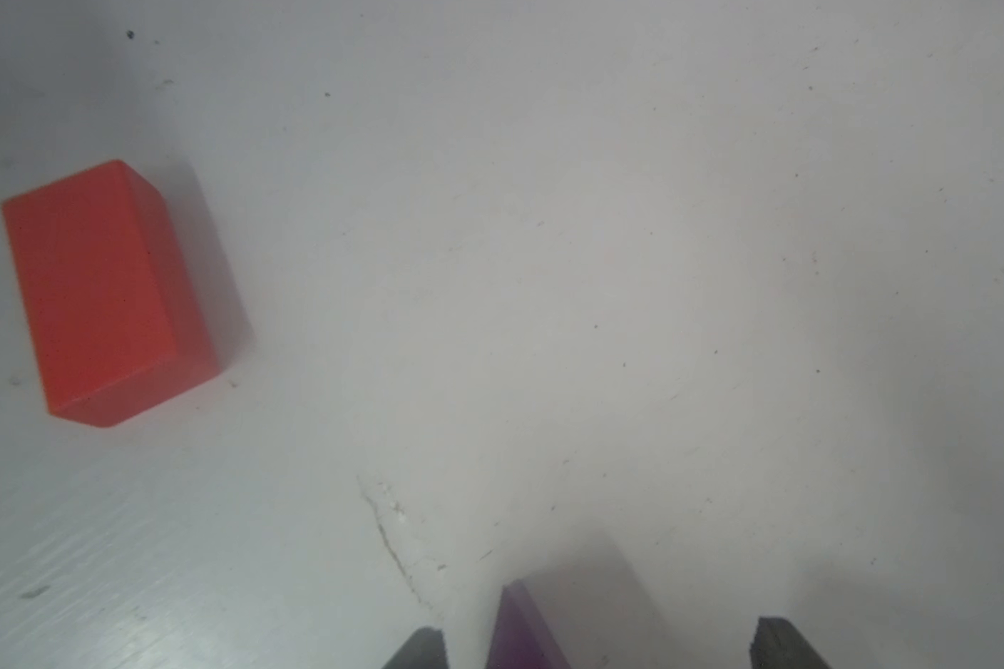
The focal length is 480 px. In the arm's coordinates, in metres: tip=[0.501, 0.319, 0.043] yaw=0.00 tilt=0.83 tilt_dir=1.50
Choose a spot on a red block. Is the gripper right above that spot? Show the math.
Red block: at (115, 318)
Spot straight below the gripper: (560, 620)
Error right in the image ≈ -0.107 m
Error up in the image ≈ 0.060 m
Image right, in the arm's axes = (cos(yaw), sin(yaw)) = (cos(0.00), sin(0.00)) = (1.000, 0.000)
Image up, in the arm's axes = (-sin(yaw), cos(yaw)) = (0.000, 1.000)
Move = error right × image right + error up × image up = -0.107 × (1.000, 0.000) + 0.060 × (0.000, 1.000) = (-0.107, 0.060) m
New position = tip + move = (0.501, 0.319) + (-0.107, 0.060) = (0.394, 0.379) m
Length of the move = √((-0.107)² + 0.060²) = 0.123 m
Lined up (within 0.02 m)? 0.123 ≥ 0.02, so no
